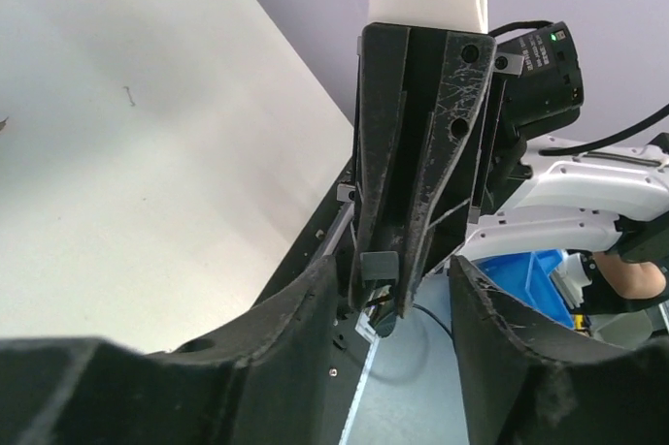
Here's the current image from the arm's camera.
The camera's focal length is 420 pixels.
Question: Camera distance of the small grey block at column 380, row 266? No need to be exact. Say it as you would aloud.
Answer: six inches

